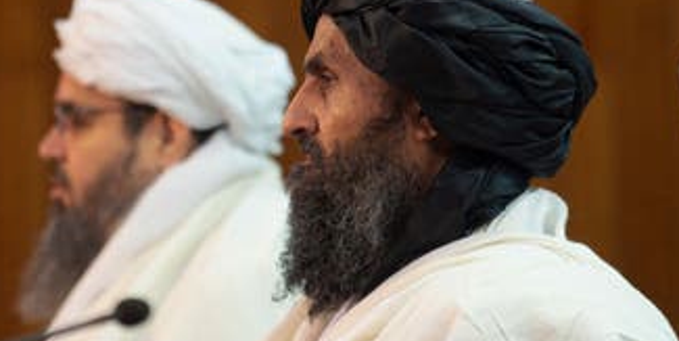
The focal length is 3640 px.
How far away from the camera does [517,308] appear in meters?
4.64

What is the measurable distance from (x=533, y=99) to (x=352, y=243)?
0.34 m

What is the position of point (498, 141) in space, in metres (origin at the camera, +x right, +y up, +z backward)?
(0.23, 0.04, -5.18)

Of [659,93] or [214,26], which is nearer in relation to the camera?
[214,26]

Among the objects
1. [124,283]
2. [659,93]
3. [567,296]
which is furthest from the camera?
[659,93]

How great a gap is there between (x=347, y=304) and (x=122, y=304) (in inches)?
13.9

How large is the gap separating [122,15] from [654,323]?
378cm

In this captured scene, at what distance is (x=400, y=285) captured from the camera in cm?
504

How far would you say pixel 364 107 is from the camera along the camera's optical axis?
540 centimetres

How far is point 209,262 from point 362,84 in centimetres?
226

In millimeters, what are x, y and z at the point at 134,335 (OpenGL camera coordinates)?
(-429, -346, -7642)

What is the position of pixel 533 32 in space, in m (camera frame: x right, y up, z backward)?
(0.28, 0.20, -5.18)

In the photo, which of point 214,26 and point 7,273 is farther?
point 7,273

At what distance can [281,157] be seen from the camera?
11.5 m

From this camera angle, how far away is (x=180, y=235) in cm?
791

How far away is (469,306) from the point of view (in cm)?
465

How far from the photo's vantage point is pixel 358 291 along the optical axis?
5339mm

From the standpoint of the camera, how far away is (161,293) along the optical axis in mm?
7750

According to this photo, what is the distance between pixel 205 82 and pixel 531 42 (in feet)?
10.2

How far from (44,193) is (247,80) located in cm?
356

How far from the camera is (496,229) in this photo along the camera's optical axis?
516 cm

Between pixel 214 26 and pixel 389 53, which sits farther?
pixel 214 26

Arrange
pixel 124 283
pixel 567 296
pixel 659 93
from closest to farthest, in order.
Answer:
pixel 567 296, pixel 124 283, pixel 659 93
